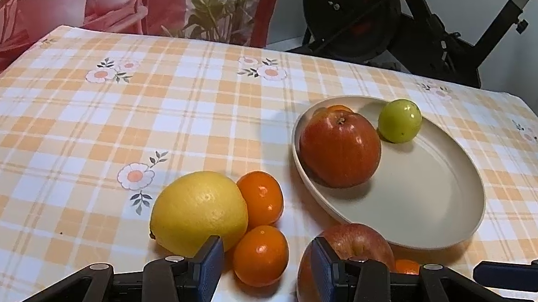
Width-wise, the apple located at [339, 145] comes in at 6.8 centimeters.
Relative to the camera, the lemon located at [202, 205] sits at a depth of 20.2 centimeters.
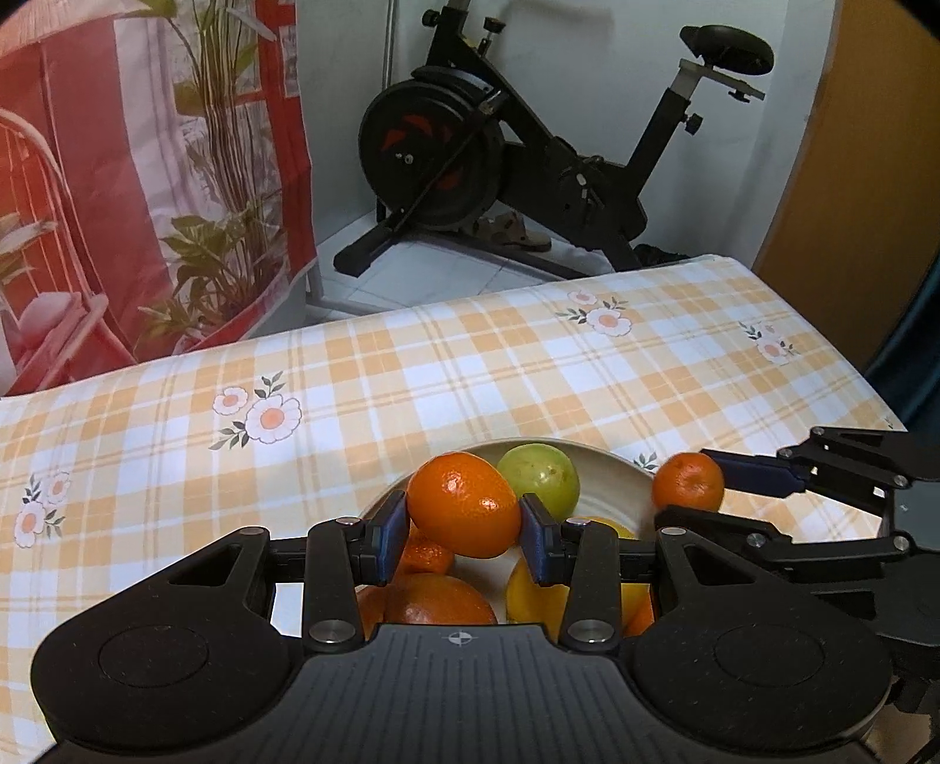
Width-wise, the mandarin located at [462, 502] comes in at 4.0 centimeters.
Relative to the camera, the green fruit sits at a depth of 19.3 centimeters.
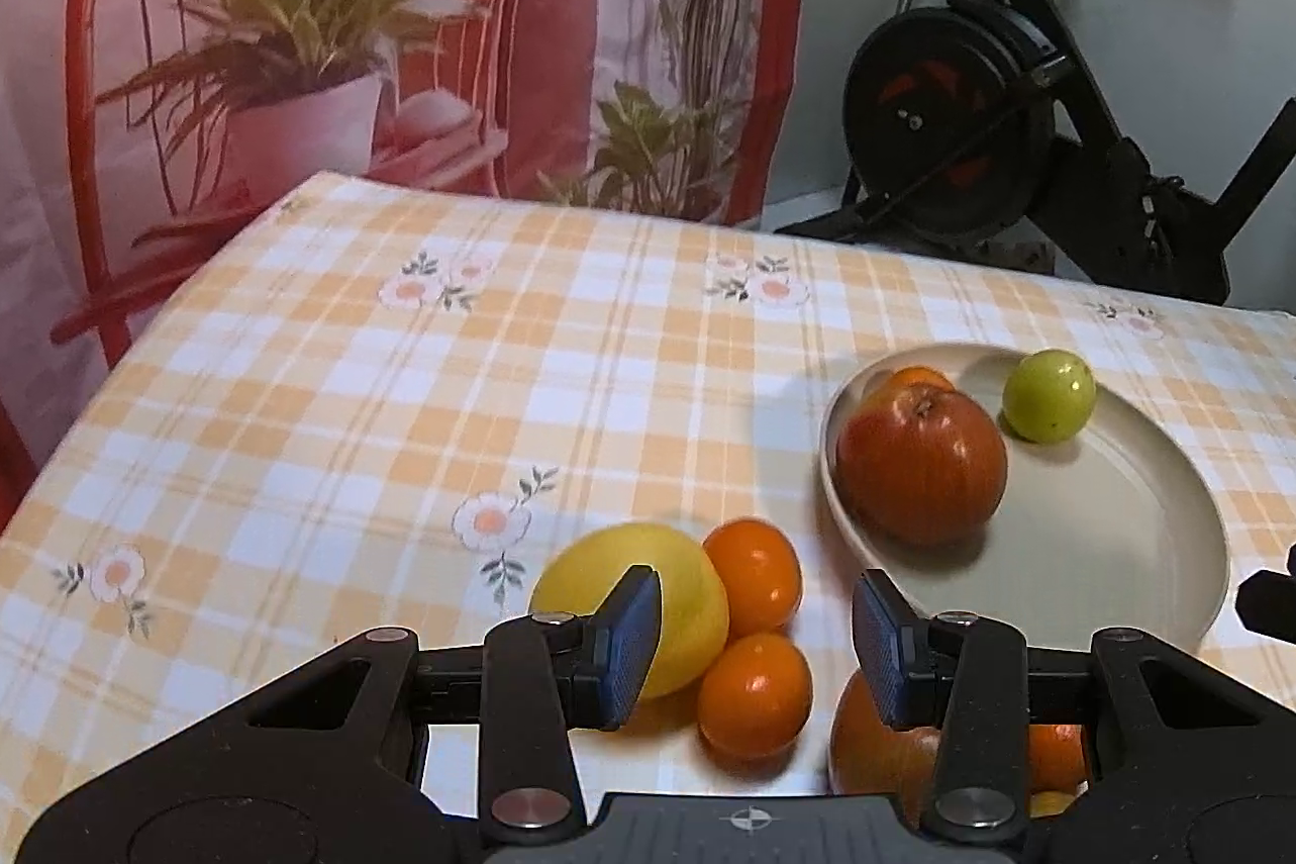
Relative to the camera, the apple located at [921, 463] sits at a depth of 27.6 centimeters.
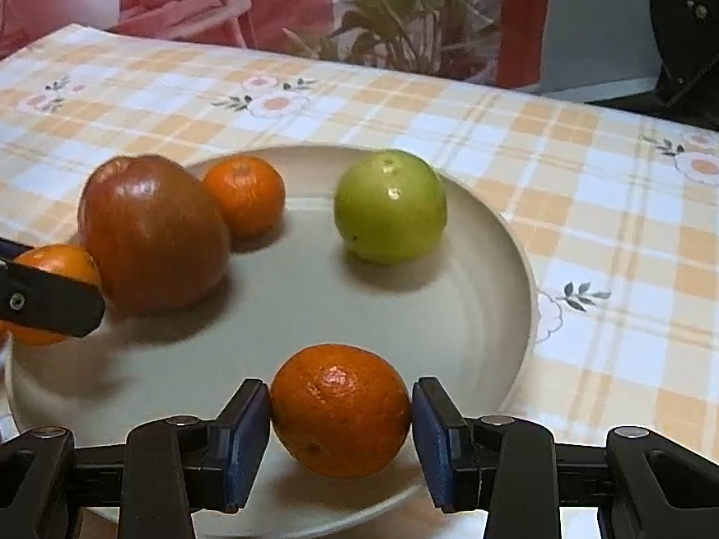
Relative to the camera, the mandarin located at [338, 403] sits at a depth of 13.5 centimeters.
